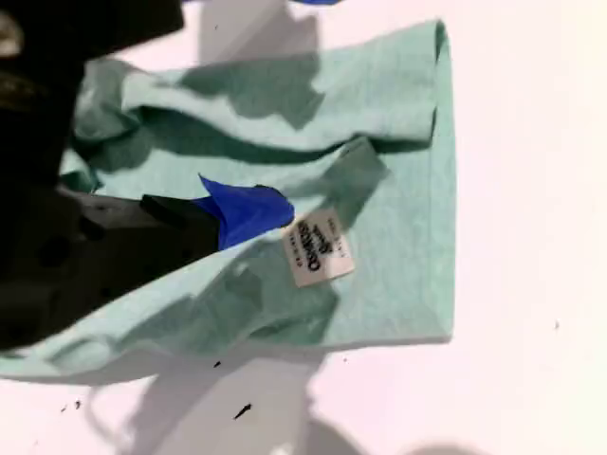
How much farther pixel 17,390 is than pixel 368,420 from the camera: 5.1 centimeters.
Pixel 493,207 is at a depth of 13.2 centimeters.
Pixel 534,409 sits 11.6 centimeters from the camera.
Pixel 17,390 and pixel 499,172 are 21.7 centimeters apart.
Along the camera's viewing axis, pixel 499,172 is 13.4 centimeters out.
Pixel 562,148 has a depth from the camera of 13.0 centimeters.
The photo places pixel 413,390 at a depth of 12.7 centimeters.
